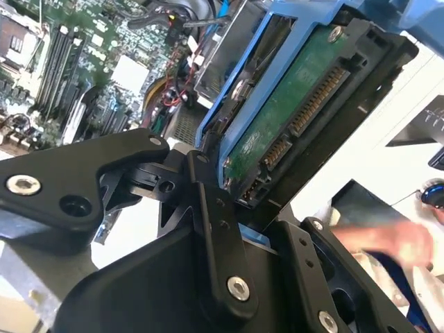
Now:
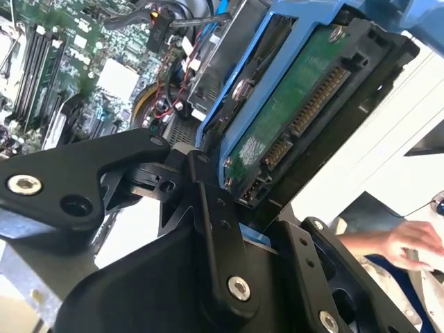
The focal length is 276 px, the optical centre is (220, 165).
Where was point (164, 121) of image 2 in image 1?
[170, 111]
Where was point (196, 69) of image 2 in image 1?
[200, 64]
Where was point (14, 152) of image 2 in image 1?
[35, 140]
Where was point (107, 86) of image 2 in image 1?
[120, 80]
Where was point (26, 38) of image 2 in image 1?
[50, 37]
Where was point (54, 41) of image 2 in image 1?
[75, 40]
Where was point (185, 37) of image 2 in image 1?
[191, 36]
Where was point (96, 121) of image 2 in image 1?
[109, 112]
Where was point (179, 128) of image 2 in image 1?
[184, 117]
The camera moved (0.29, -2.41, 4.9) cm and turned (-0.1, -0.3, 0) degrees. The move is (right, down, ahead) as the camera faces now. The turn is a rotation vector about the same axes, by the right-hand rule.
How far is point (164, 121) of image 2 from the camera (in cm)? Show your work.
Same point in image 1: (170, 111)
Lens distortion: small
Without the rotation = (170, 111) rotated by (0.1, 0.3, 0) degrees = (171, 111)
Parallax in y = 111 - 121 = -10 px
Pixels from centre = 111 - 165 = -54 px
Depth = (focal length * move down - pixels from centre * move ahead) / parallax = (276 * (-2.41) - (-54) * 4.9) / (-10) = (-665.16 - (-264.6)) / (-10) = -400.56 / (-10) = 40.1 cm
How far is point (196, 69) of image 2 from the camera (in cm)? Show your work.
Same point in image 1: (200, 64)
Lens distortion: small
Without the rotation = (200, 64) rotated by (0.1, 0.3, 0) degrees = (201, 63)
Parallax in y = 63 - 69 = -6 px, too small to triangulate
Depth by eye ≈ 31.9 cm
